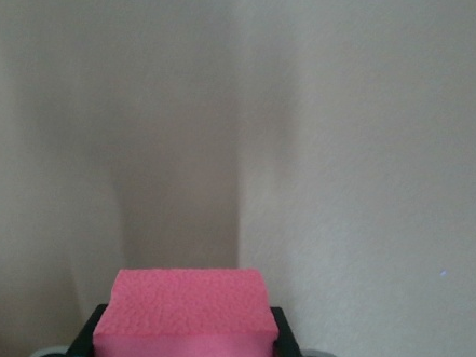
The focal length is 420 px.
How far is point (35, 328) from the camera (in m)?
0.252
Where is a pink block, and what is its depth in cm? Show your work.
Pixel: (182, 340)
Edges: (96, 353), (272, 353)
Size in pixels = 272 - 96 = 176 px
Real size ≈ 5.3 cm
Depth = focal length * real size / size in pixels = 420 * 5.3 / 176 = 12.6 cm
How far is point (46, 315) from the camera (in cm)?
25.0
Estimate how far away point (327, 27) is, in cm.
20.4
